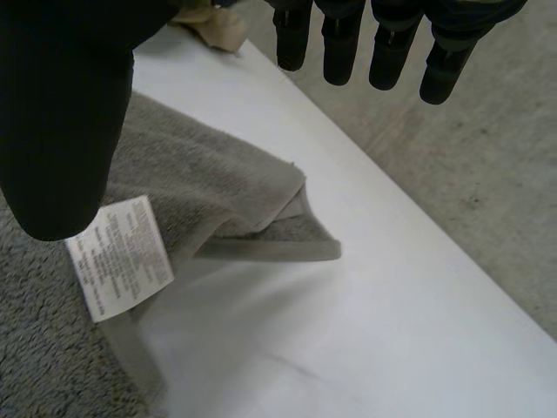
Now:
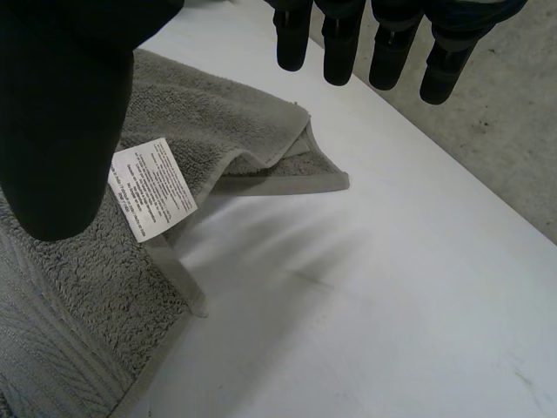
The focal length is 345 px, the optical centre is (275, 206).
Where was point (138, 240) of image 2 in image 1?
[94, 319]
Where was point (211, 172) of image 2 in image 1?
[194, 236]
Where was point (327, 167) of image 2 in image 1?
[320, 233]
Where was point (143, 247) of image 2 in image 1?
[99, 328]
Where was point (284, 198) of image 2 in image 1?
[271, 265]
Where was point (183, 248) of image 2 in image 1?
[150, 322]
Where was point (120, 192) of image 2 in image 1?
[81, 259]
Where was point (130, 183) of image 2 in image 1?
[95, 249]
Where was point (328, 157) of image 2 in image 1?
[320, 221]
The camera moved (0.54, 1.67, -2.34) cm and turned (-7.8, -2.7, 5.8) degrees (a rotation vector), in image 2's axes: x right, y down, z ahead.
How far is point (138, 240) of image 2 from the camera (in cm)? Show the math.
In image 1: (94, 319)
Lens distortion: small
Without the rotation = (94, 319) rotated by (7.8, 2.7, -5.8) degrees = (130, 283)
Parallax in y = 283 − 240 = 43 px
Pixels from centre = 283 − 206 = 77 px
Depth = (focal length × move down − pixels from centre × move ahead) ÷ parallax = (345 × 1.67 − 77 × (-2.34)) ÷ 43 = (576.15 − (-180.18)) ÷ 43 = 756.33 ÷ 43 = 17.6 cm
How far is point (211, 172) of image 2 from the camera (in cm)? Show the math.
In image 1: (194, 236)
Lens distortion: small
Without the rotation = (194, 236) rotated by (7.8, 2.7, -5.8) degrees = (212, 196)
Parallax in y = 196 − 172 = 24 px
Pixels from centre = 196 − 206 = -10 px
Depth = (focal length × move down − pixels from centre × move ahead) ÷ parallax = (345 × 1.67 − (-10) × (-2.34)) ÷ 24 = (576.15 − 23.4) ÷ 24 = 552.75 ÷ 24 = 23.0 cm
